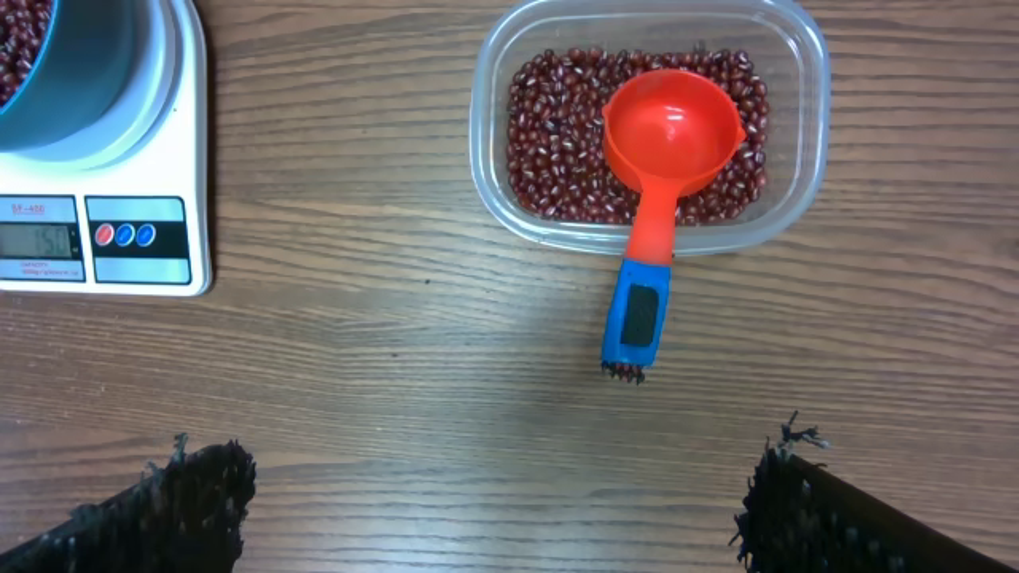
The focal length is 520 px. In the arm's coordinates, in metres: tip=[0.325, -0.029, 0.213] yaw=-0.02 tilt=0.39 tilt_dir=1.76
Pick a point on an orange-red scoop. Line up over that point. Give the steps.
Orange-red scoop: pixel (674, 132)
Where the gripper would land: (538, 324)
Offset right in the picture ≈ 0.071 m
Offset up in the picture ≈ 0.106 m
Picture right, in the arm's axes = (cos(yaw), sin(yaw)) = (cos(-0.02), sin(-0.02)) = (1.000, -0.020)
Picture up, in the arm's axes = (-sin(yaw), cos(yaw)) = (0.020, 1.000)
Move = offset right × picture right + offset up × picture up = 0.071 × (1.000, -0.020) + 0.106 × (0.020, 1.000) = (0.073, 0.105) m
New position = tip + move = (0.325, -0.029) + (0.073, 0.105) = (0.398, 0.076) m
Distance to move = √(0.073² + 0.105²) = 0.128 m
Already lined up (within 0.02 m)? 0.128 ≥ 0.02, so no
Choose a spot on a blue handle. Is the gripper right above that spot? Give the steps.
Blue handle: pixel (634, 323)
Where the gripper would land: (538, 324)
Offset right in the picture ≈ 0.043 m
Offset up in the picture ≈ 0.013 m
Picture right, in the arm's axes = (cos(yaw), sin(yaw)) = (cos(-0.02), sin(-0.02)) = (1.000, -0.020)
Picture up, in the arm's axes = (-sin(yaw), cos(yaw)) = (0.020, 1.000)
Move = offset right × picture right + offset up × picture up = 0.043 × (1.000, -0.020) + 0.013 × (0.020, 1.000) = (0.043, 0.012) m
New position = tip + move = (0.325, -0.029) + (0.043, 0.012) = (0.368, -0.017) m
Distance to move = √(0.043² + 0.012²) = 0.045 m
Lined up (within 0.02 m)? 0.045 ≥ 0.02, so no
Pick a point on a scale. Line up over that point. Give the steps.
Scale: pixel (104, 204)
Where the gripper would land: (538, 324)
Offset right in the picture ≈ -0.270 m
Offset up in the picture ≈ 0.072 m
Picture right, in the arm's axes = (cos(yaw), sin(yaw)) = (cos(-0.02), sin(-0.02)) = (1.000, -0.020)
Picture up, in the arm's axes = (-sin(yaw), cos(yaw)) = (0.020, 1.000)
Move = offset right × picture right + offset up × picture up = -0.270 × (1.000, -0.020) + 0.072 × (0.020, 1.000) = (-0.269, 0.077) m
New position = tip + move = (0.325, -0.029) + (-0.269, 0.077) = (0.056, 0.048) m
Distance to move = √((-0.269)² + 0.077²) = 0.280 m
Already lined up (within 0.02 m)? 0.280 ≥ 0.02, so no
